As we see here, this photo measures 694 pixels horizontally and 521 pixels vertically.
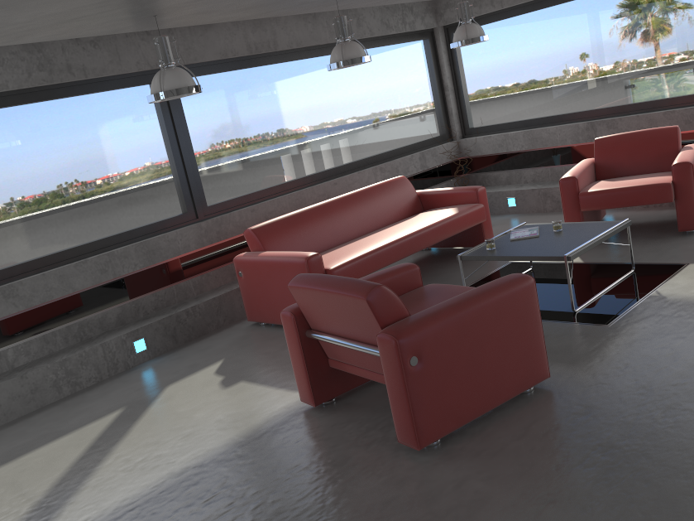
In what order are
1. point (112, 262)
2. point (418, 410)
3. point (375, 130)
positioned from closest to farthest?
1. point (418, 410)
2. point (112, 262)
3. point (375, 130)

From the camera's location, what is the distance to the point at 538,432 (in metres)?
3.75

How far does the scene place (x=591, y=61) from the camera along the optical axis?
28.2ft

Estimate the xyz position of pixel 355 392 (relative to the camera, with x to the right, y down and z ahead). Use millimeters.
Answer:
(52, 849, 4733)

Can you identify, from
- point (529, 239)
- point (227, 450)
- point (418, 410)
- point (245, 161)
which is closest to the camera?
point (418, 410)

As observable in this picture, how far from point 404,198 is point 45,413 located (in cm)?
418

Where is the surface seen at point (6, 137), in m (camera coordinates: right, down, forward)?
(-2.81, -1.01, 5.95)

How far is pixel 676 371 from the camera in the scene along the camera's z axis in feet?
13.5

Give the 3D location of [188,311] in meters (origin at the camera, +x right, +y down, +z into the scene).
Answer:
(-1.45, 0.47, 6.65)

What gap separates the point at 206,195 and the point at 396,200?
200 centimetres

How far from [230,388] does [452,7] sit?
626cm

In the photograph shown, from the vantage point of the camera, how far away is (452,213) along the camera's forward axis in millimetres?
7263

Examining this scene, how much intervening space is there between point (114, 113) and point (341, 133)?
2.88 m

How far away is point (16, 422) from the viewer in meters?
5.49

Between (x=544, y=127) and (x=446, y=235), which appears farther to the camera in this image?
(x=544, y=127)

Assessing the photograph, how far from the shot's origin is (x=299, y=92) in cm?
819

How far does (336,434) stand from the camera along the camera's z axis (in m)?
4.19

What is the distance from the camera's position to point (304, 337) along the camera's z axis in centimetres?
445

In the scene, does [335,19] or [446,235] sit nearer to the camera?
[335,19]

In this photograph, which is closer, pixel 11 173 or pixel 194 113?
pixel 11 173

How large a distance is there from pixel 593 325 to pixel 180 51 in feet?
14.7

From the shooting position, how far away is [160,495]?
12.8 ft

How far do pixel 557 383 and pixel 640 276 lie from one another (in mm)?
2014
